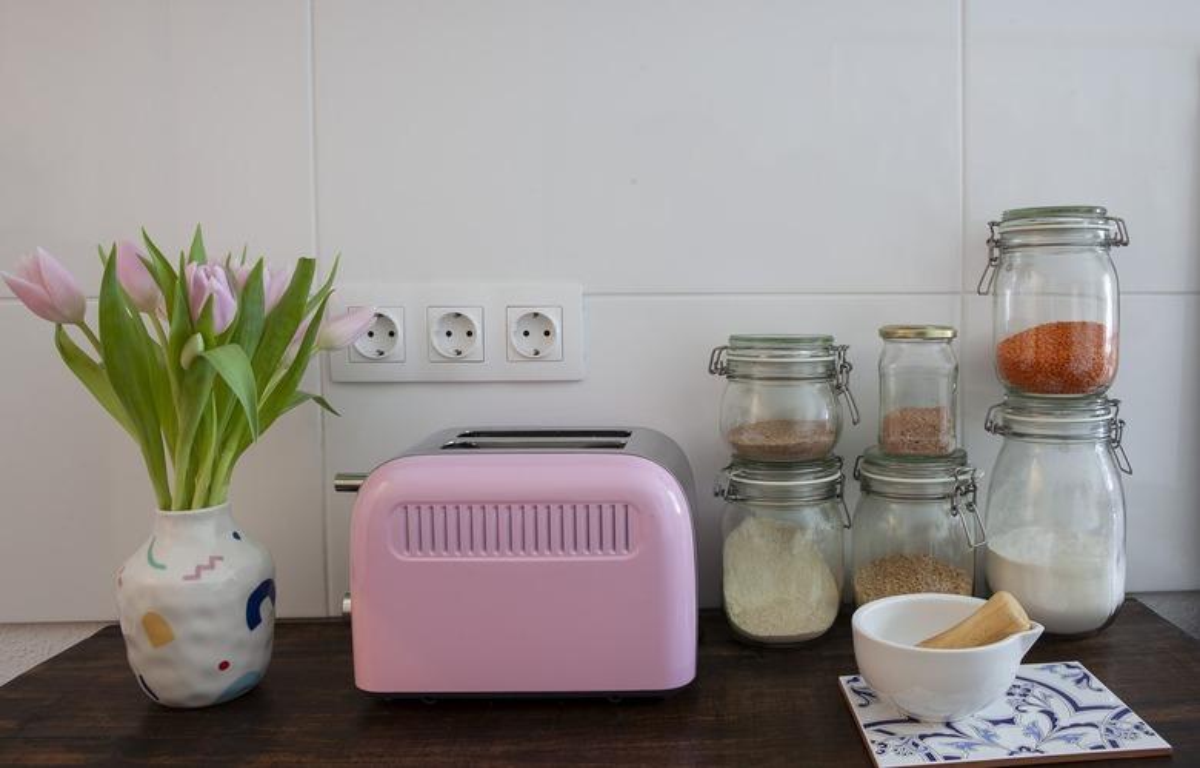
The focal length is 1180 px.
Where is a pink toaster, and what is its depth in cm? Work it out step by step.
Position in the image: (525, 567)
Opposite edges: (353, 582), (694, 551)
Size in the image = sqrt((694 - 353)^2 + (582 - 551)^2) = 342 px
Actual size: about 25.4 cm
Depth = focal length * actual size / size in the image = 1180 * 25.4 / 342 = 87.6 cm
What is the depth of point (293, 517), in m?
1.099
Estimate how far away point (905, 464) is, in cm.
99.5
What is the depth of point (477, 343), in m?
1.081
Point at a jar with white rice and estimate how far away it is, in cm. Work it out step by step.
Position in the image: (782, 548)
Opposite edges: (779, 644), (785, 464)
Size in the image = sqrt((785 - 779)^2 + (644 - 464)^2) = 180 px
Actual size: about 14.9 cm
Depth = focal length * actual size / size in the image = 1180 * 14.9 / 180 = 97.7 cm
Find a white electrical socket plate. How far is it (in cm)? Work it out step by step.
Position in the image: (493, 330)
Opposite edges: (330, 354), (582, 330)
Size in the image = sqrt((582 - 330)^2 + (354 - 330)^2) = 253 px
Actual size: about 23.3 cm
Depth = focal length * actual size / size in the image = 1180 * 23.3 / 253 = 108.7 cm
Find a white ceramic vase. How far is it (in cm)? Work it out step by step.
Position in the image: (197, 608)
Opposite edges: (194, 705), (200, 510)
Size in the image = sqrt((200 - 194)^2 + (705 - 510)^2) = 195 px
Actual size: about 14.7 cm
Depth = focal length * actual size / size in the image = 1180 * 14.7 / 195 = 89.0 cm
